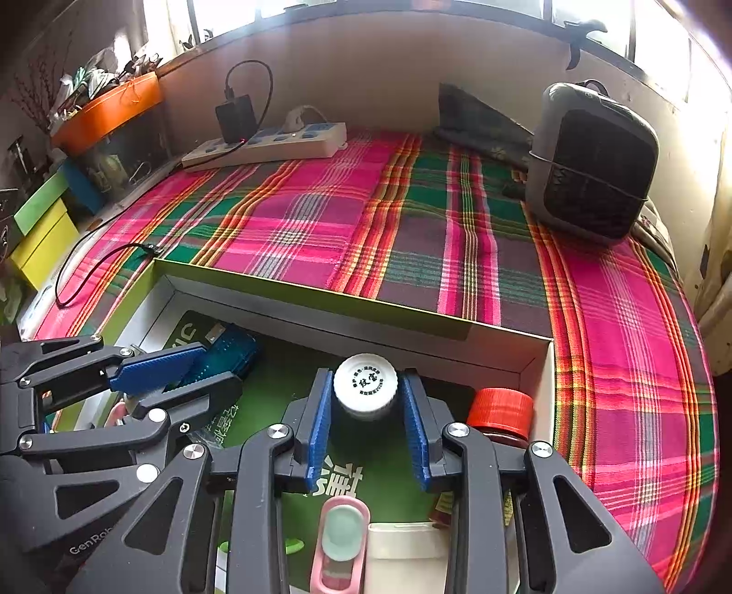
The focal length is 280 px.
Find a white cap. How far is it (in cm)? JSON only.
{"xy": [364, 382], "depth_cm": 11.2}
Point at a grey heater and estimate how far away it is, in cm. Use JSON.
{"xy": [578, 159], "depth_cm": 14.6}
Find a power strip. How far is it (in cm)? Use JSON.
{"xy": [319, 141], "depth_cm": 28.6}
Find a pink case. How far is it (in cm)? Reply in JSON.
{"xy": [341, 500], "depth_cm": 8.4}
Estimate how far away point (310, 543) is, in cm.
8.8
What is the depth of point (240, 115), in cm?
29.4
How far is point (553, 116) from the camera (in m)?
0.138
